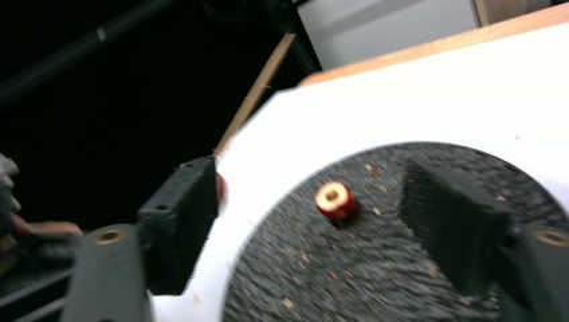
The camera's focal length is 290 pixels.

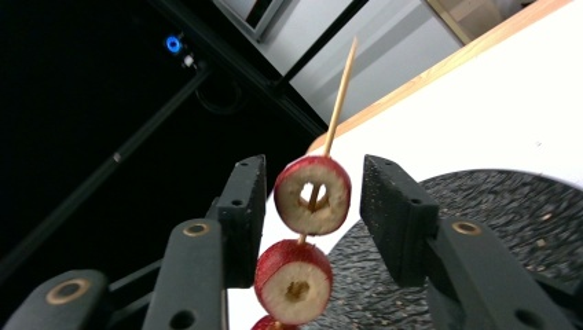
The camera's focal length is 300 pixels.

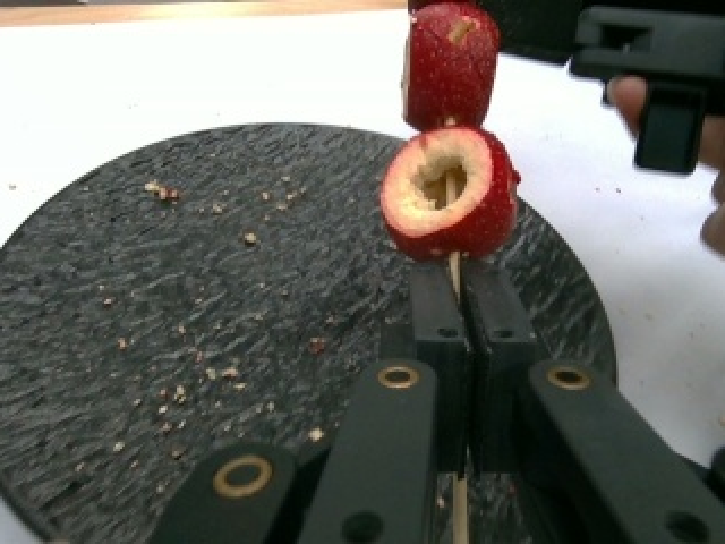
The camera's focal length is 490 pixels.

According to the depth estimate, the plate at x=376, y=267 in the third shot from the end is 18.2cm from the camera.
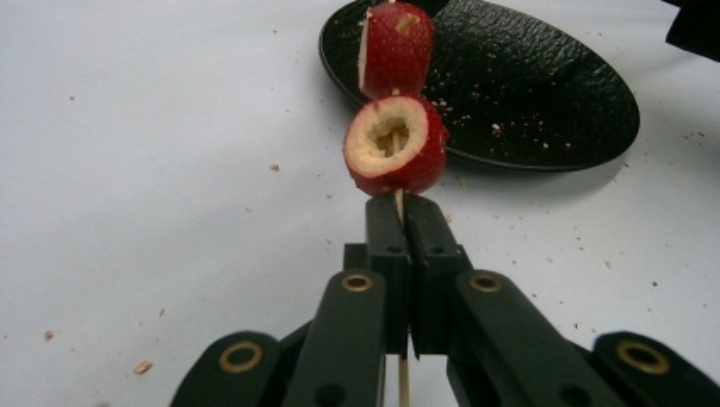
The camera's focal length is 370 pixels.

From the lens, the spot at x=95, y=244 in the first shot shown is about 6.3cm away.
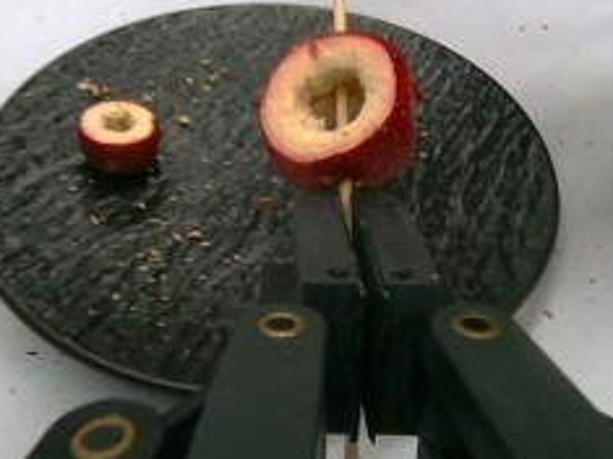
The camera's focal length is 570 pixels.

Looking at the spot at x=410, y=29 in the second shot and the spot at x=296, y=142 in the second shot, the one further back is the spot at x=296, y=142 in the second shot.
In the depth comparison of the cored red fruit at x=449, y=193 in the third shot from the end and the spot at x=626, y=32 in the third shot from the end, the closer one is the cored red fruit at x=449, y=193 in the third shot from the end.
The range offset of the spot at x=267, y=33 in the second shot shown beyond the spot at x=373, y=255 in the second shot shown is 138.8cm.
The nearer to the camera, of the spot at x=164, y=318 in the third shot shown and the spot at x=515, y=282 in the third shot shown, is the spot at x=164, y=318 in the third shot shown.
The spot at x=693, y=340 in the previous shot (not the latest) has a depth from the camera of 15.4cm.
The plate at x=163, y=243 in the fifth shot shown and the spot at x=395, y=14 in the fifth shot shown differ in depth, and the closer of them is the plate at x=163, y=243 in the fifth shot shown.
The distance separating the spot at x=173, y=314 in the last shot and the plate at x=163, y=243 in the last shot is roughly 3.2cm.
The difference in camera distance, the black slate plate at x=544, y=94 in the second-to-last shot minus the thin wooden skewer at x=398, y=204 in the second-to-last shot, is 15.5cm.
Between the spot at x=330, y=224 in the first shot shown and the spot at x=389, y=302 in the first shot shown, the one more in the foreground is the spot at x=389, y=302 in the first shot shown.
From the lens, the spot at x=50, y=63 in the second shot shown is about 112.4cm away.
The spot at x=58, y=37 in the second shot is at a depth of 116.3cm.
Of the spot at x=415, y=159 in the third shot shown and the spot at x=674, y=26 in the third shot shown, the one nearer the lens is the spot at x=415, y=159 in the third shot shown.
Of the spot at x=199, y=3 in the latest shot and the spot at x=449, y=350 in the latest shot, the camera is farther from the spot at x=199, y=3 in the latest shot.
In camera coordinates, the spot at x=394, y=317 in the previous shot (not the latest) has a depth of 7.8cm.
